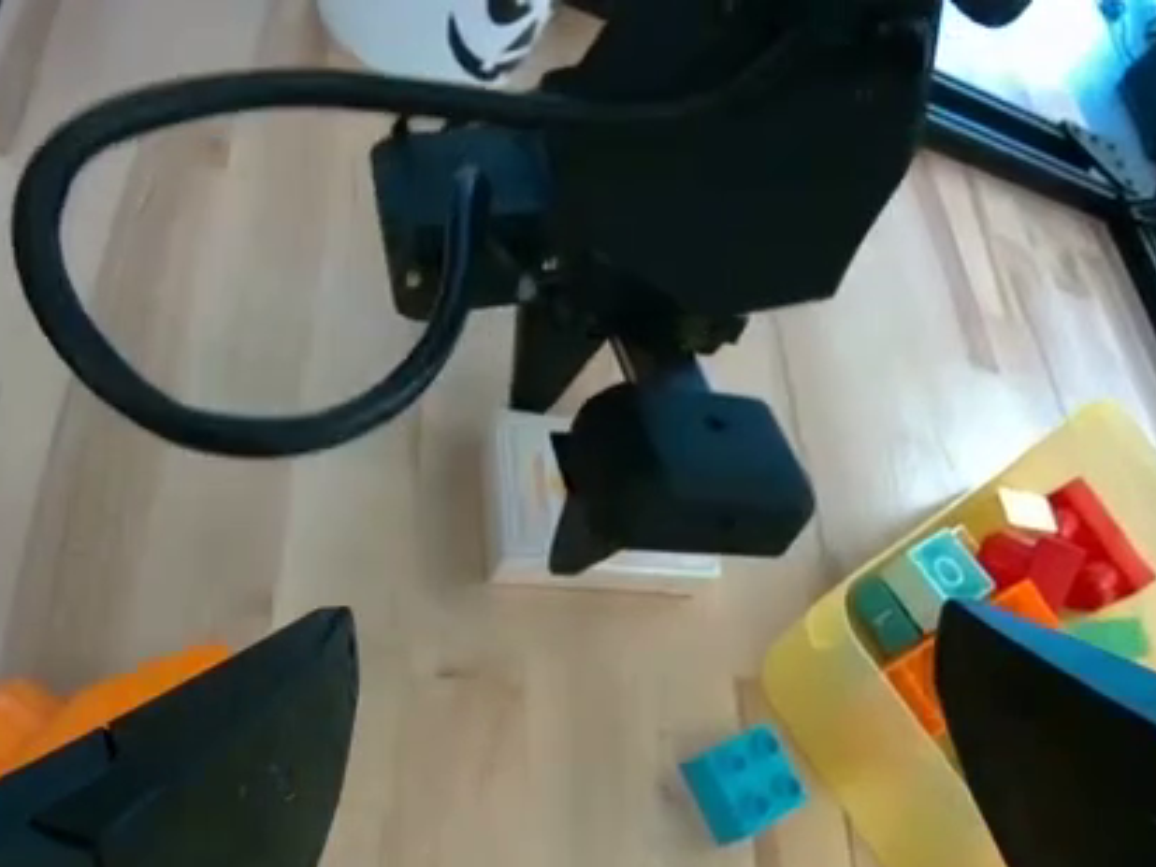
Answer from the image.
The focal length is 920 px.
(1) Does the teal block at pixel [742, 787] surpass 0.02 meters in width?
Solution: yep
